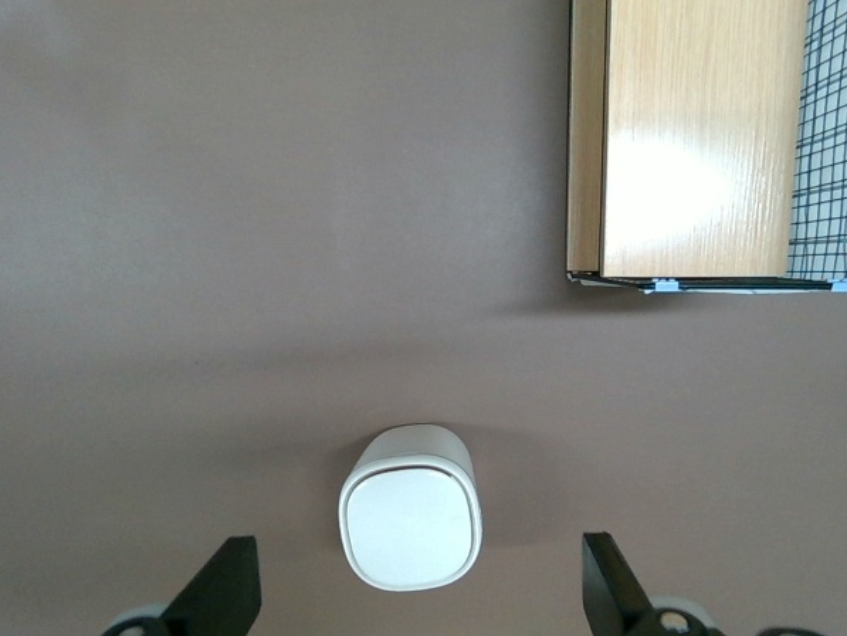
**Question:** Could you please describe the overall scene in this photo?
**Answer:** The camera looks down on a plain, greyish-brown surface with a white, rounded container-like object standing between two dark gripper fingers. In the upper right is a light wood-coloured panel beside a black wire grid. Light reflects brightly off the wooden panel, and soft shadows fall on the surface.

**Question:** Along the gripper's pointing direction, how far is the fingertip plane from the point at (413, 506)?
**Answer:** 34.2 centimetres

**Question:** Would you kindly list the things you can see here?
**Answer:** I can see a white rounded object, a light wood-coloured panel, a black wire grid, two dark gripper fingers and a greyish-brown surface.

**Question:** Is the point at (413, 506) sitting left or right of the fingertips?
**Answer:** left

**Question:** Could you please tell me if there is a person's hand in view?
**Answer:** No, no hand can be seen in the photo.

